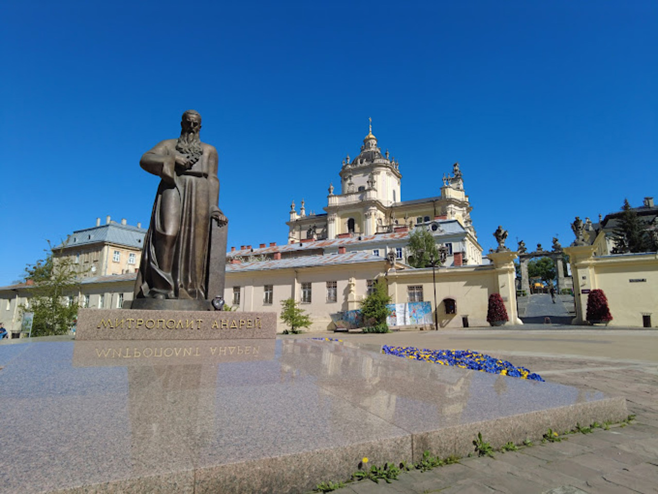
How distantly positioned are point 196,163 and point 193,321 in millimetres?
2827

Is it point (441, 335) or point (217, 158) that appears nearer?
point (217, 158)

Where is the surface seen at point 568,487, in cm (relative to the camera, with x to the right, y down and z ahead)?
(144, 144, 229)

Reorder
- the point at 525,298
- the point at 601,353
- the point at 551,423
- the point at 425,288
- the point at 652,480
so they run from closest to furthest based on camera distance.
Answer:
the point at 652,480
the point at 551,423
the point at 601,353
the point at 425,288
the point at 525,298

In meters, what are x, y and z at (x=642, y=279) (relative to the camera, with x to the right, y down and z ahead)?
(18.29, 1.87, 22.23)

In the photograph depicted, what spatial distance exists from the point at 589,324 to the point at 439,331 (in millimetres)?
8516

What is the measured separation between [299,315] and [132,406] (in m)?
25.3

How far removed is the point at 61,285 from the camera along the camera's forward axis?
17062 millimetres

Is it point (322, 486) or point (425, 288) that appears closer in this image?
point (322, 486)

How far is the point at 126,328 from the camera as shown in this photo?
5410 millimetres

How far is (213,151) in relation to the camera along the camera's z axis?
23.2 feet

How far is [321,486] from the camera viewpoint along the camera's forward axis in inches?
85.8

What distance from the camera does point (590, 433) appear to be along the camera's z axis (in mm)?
3389

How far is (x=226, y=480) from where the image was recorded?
1.95m

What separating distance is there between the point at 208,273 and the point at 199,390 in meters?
3.63

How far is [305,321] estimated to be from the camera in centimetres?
2686

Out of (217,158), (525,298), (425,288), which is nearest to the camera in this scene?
(217,158)

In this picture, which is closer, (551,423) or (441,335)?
(551,423)

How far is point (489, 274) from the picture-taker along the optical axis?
25.8 metres

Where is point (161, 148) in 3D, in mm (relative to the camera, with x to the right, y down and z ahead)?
(-2892, -1687, 6574)

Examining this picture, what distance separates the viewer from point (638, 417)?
13.4 ft

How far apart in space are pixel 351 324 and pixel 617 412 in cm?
2492

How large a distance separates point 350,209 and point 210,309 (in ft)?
192
